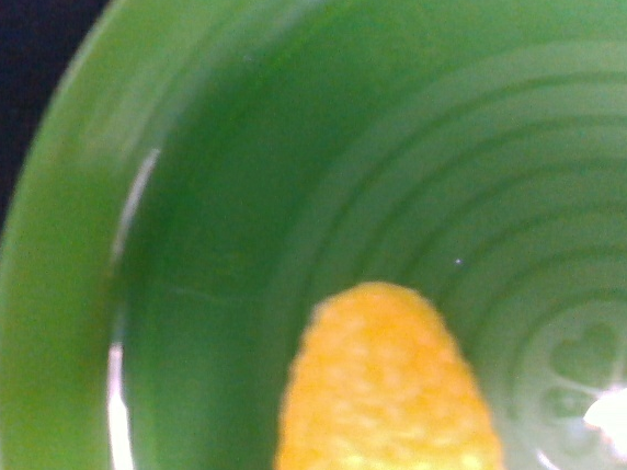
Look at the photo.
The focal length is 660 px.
<question>Depth to the spot at 395,38, please. Answer in inches.</question>
<answer>4.3</answer>
<question>Which is at a greater distance from the camera, the spot at 235,43 or the spot at 323,433?</question>
<answer>spot at 235,43</answer>
<question>Could you work out the distance between the spot at 395,38 and the spot at 305,88 (inches)?</question>
<answer>0.7</answer>
<question>Distance of the spot at 379,213 from the lens (inches)?</question>
<answer>4.3</answer>
<question>From where this photo was taken, how far away is the spot at 305,88 (inches)?</question>
<answer>4.3</answer>
<question>What distance separates the spot at 171,1 from the camera (inches)?</question>
<answer>3.8</answer>
<question>From the camera, how far is the spot at 448,265 (inches)?</question>
<answer>4.3</answer>
